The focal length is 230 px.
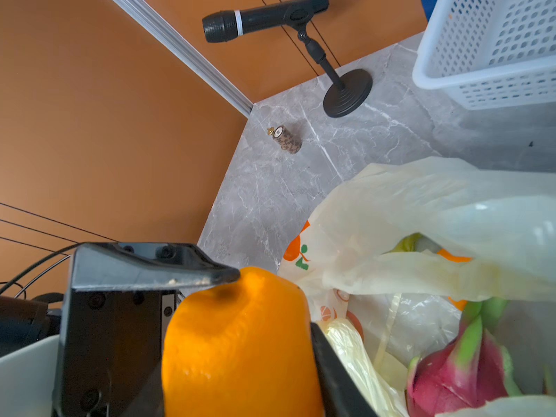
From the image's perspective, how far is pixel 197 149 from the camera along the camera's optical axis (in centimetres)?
81.4

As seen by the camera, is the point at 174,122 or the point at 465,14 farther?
the point at 174,122

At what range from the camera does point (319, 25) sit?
1.863ft

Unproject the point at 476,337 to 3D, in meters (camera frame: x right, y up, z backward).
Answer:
(0.167, -0.102, -0.224)

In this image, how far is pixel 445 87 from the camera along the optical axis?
1.086 feet

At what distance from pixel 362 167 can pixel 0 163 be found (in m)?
0.83

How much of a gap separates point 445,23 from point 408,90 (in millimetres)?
118

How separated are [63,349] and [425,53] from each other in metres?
0.46

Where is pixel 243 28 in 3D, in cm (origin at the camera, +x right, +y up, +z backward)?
(-6.6, 30.8, -41.3)

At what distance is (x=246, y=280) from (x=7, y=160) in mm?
780

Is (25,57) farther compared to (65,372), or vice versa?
(25,57)

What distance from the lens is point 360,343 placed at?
0.26 m

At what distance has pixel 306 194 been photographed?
53.9 centimetres

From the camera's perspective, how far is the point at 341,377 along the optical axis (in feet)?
0.23

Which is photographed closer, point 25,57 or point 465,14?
point 465,14

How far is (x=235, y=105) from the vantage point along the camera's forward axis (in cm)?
90.5

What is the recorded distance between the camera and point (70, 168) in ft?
1.89

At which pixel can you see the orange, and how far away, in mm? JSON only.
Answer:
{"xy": [236, 324], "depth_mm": 72}
